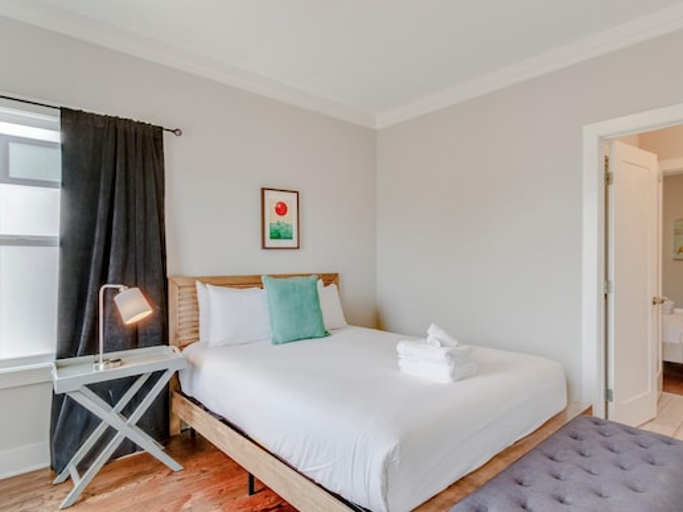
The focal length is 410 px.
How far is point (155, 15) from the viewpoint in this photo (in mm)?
2515

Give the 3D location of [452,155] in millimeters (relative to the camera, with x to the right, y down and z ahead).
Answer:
(976, -886, 3572)

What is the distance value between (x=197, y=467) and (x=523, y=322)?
2445 millimetres

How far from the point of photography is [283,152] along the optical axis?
3.58 meters

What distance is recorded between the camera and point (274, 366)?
2.30 meters

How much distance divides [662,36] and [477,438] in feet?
8.43

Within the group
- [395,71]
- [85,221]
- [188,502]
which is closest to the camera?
[188,502]

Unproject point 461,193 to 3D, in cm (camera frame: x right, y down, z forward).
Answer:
(104, -54, 350)

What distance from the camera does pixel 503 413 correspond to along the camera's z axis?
1.81 meters

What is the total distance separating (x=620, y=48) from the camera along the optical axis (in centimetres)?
255

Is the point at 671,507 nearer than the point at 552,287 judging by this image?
Yes

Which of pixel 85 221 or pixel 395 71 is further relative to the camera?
pixel 395 71

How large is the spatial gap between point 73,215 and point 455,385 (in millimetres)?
2380

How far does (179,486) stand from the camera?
90.4 inches

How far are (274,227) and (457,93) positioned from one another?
6.34 ft

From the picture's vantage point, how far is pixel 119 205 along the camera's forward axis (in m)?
2.63

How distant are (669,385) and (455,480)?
3.62m

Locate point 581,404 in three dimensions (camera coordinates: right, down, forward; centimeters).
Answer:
(148, 92, 248)

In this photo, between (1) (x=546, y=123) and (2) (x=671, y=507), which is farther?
(1) (x=546, y=123)

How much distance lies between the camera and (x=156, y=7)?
7.98ft

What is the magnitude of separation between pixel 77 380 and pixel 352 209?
2.69 metres

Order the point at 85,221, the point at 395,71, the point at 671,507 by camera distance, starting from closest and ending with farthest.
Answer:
1. the point at 671,507
2. the point at 85,221
3. the point at 395,71

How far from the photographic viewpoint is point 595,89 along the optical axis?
2677 mm
